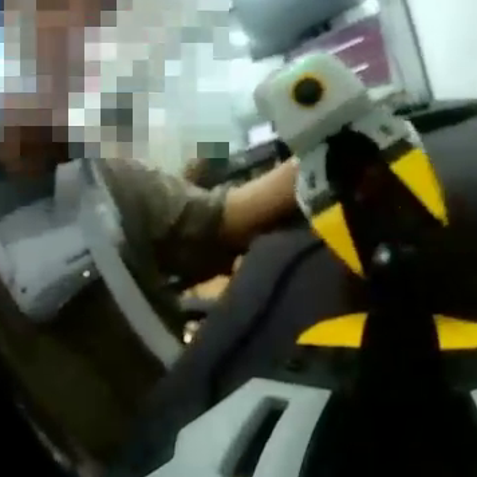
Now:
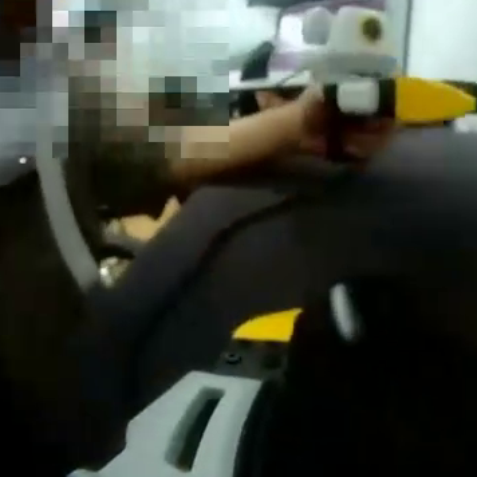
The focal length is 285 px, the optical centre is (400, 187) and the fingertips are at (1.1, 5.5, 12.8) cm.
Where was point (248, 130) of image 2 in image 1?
[277, 181]
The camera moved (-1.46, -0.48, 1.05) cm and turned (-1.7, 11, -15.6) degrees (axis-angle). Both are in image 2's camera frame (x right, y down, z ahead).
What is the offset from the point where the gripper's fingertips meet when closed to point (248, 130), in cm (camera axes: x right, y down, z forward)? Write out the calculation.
Match in image 1: (277, 181)
Lens distortion: too large to triangulate
Estimated depth: about 28.2 cm
Right of the camera: about -17.0 cm
Down from the camera: about -6.4 cm
Offset = (right, down, depth) - fingertips = (-17.0, -6.4, 28.2) - (1.1, 5.5, 12.8) = (-18.1, -11.9, 15.4) cm
Would the fingertips close on that exact spot? no
